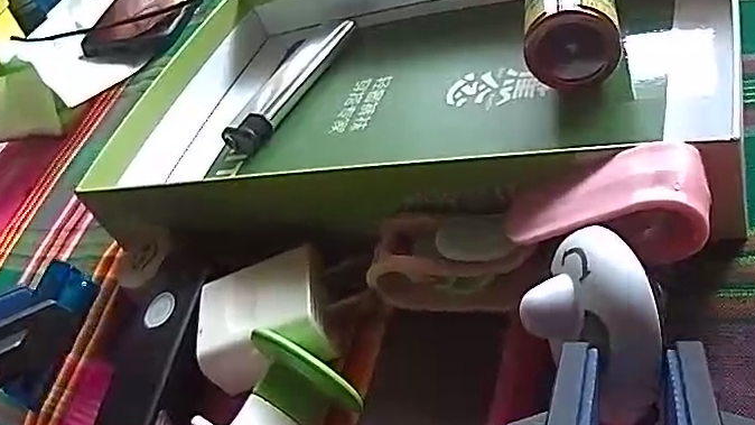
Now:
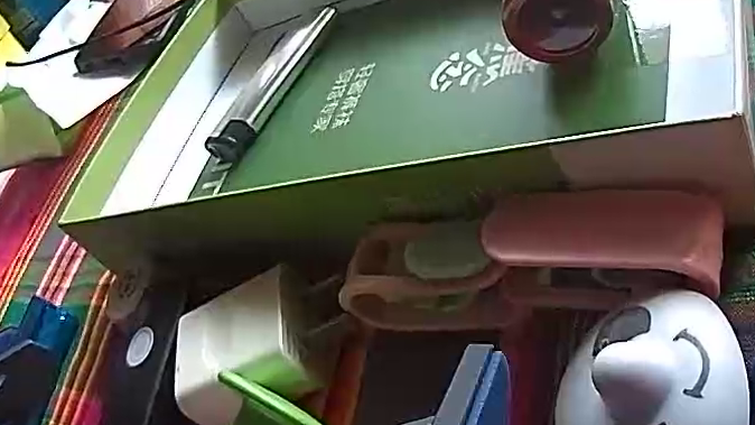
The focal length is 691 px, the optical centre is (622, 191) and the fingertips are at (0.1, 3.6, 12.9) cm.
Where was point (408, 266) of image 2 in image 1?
[439, 249]
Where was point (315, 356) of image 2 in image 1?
[334, 328]
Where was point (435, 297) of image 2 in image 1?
[452, 280]
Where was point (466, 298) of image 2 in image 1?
[481, 282]
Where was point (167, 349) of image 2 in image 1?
[188, 314]
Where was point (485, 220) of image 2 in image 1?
[505, 215]
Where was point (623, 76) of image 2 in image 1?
[622, 108]
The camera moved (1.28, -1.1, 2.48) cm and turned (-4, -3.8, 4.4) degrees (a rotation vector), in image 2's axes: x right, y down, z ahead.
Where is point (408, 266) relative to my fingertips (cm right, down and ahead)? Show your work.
Match in image 1: (439, 249)
Lens distortion: small
With the camera's turn undone = (439, 249) rotated by (4, 3.8, -4.4) degrees = (491, 212)
Parallax in x = 491 - 408 = 83 px
Pixels from centre = 491 - 622 = -131 px
Depth = (focal length · move right - pixels from centre · move ahead) / parallax = (691 · 1.28 - (-131) · 2.48) / 83 = (884.48 - (-324.88)) / 83 = 1209.36 / 83 = 14.6 cm
Right of the camera ≈ -4.7 cm
Down from the camera ≈ 1.6 cm
From the fingertips = (right, down, depth) - fingertips = (-4.7, 1.6, 14.6) - (0.1, 3.6, 12.9) = (-4.8, -2.0, 1.7) cm
Between the fingers? no
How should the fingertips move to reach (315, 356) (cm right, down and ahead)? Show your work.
Match in image 1: (334, 328)
Lens distortion: too large to triangulate
Depth ≈ 15.7 cm
Right of the camera ≈ -7.7 cm
Down from the camera ≈ 4.1 cm
From the fingertips = (right, down, depth) - fingertips = (-7.7, 4.1, 15.7) - (0.1, 3.6, 12.9) = (-7.8, 0.5, 2.8) cm
Between the fingers? no
